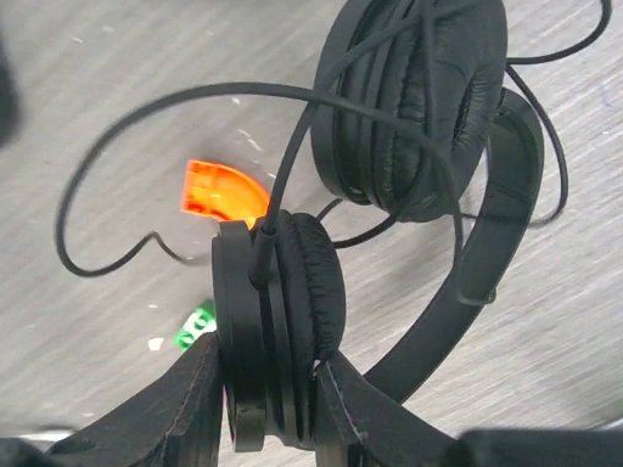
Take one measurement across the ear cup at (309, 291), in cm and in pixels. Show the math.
Actual size ~ 1.6 cm
Endpoints: (283, 295), (343, 286)
Apparent size = sqrt((343 - 283)**2 + (295 - 286)**2) = 61 px
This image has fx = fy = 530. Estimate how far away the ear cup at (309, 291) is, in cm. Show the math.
Distance from the camera = focal length * actual size / apparent size = 530 * 1.6 / 61 = 13.9 cm
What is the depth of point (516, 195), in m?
0.226
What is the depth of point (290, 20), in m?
0.302
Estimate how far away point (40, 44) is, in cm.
33.1
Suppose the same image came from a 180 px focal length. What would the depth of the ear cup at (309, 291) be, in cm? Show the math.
Distance from the camera = focal length * actual size / apparent size = 180 * 1.6 / 61 = 4.7 cm
